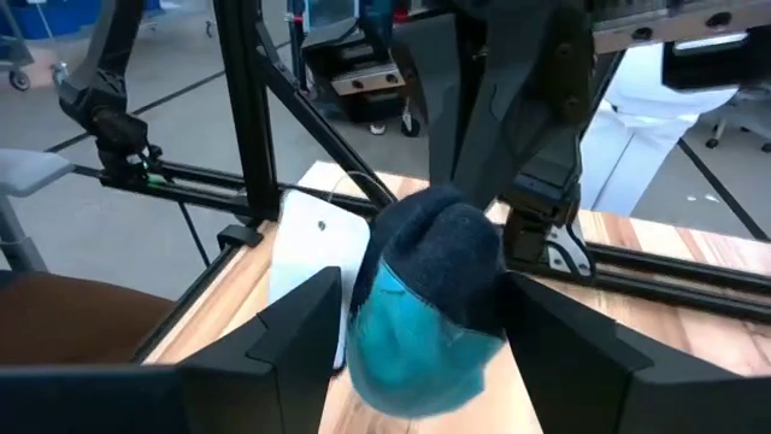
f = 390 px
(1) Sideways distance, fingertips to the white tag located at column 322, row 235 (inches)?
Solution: left: 1.2
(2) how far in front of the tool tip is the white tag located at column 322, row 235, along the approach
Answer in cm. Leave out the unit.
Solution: 1.4
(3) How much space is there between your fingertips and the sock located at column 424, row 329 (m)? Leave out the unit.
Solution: 0.019
